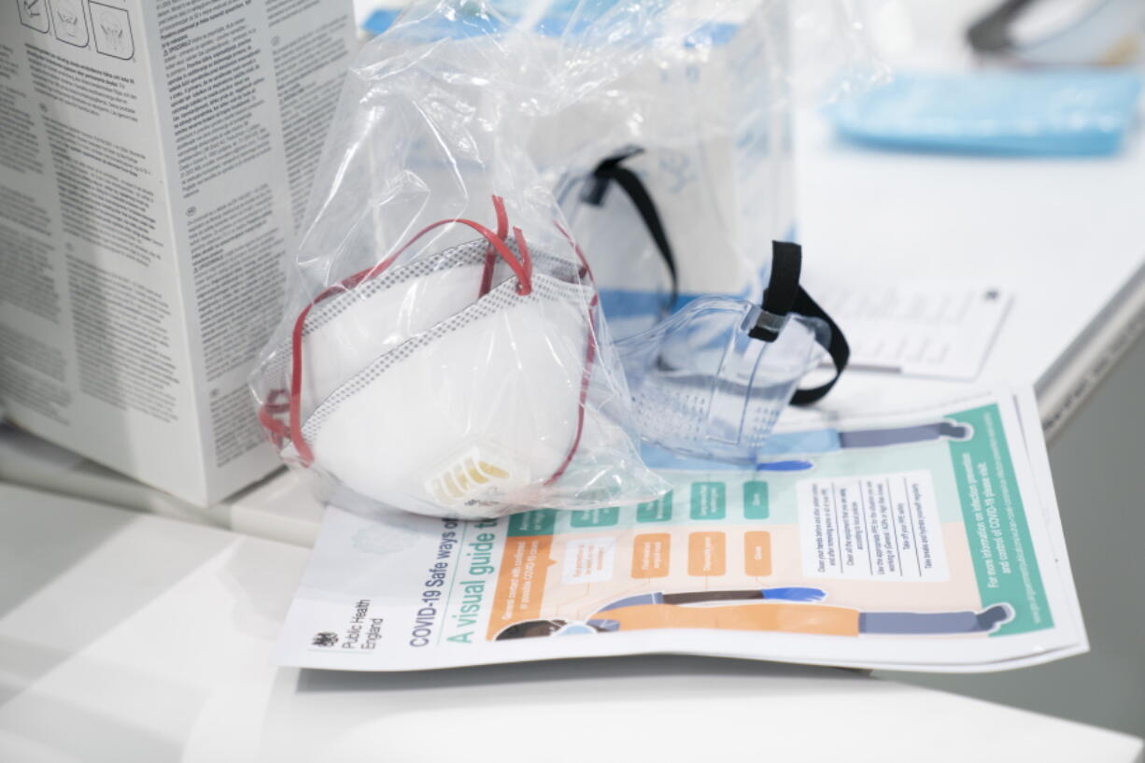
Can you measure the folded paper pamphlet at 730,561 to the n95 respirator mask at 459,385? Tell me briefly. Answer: Roughly 121mm.
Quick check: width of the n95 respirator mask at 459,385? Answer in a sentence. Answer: It's about 134mm across.
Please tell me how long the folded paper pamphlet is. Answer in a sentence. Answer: I'd say 287mm.
